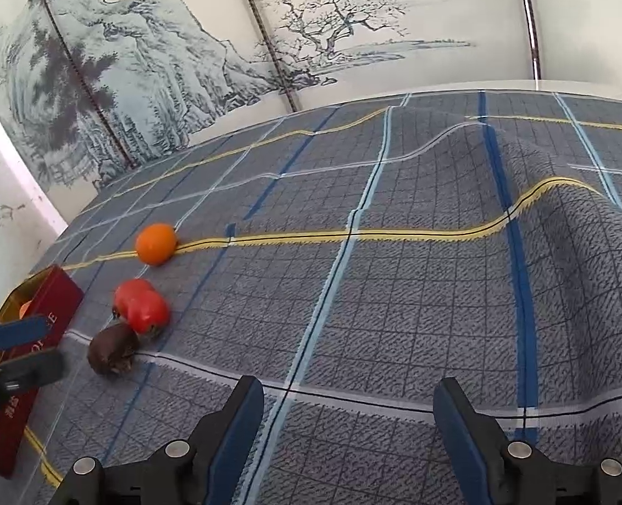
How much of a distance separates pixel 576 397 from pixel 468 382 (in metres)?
0.046

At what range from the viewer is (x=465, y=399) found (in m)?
0.084

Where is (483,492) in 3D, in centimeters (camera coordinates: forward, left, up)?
(5.3, -3.7, -5.2)

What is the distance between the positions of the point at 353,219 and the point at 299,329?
0.087m

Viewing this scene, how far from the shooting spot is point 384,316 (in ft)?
0.524

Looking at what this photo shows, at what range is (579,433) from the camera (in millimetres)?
78

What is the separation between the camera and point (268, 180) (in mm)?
337

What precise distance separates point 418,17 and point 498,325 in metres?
0.579

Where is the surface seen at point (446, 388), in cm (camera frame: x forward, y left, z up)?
(9.1, -4.1, -4.1)

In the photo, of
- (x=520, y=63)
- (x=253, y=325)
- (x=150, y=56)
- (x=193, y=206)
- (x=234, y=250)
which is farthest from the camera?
(x=150, y=56)

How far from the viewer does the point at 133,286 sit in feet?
0.758

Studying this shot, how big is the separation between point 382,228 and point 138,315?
171 mm

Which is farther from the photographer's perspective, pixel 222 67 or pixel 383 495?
pixel 222 67

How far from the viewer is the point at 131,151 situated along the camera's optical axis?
2.658ft

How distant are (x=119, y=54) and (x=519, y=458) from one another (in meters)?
0.932

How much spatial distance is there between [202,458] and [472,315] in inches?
5.00

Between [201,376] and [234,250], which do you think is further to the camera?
[234,250]

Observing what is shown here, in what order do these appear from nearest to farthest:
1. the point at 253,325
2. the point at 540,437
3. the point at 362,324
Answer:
the point at 540,437
the point at 362,324
the point at 253,325

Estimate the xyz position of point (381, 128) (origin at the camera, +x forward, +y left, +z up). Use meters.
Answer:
(0.338, -0.072, 0.133)

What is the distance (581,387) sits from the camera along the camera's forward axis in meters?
0.089

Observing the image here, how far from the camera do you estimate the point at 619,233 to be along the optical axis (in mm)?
97

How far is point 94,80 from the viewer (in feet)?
2.181

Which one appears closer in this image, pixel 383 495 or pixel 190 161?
pixel 383 495
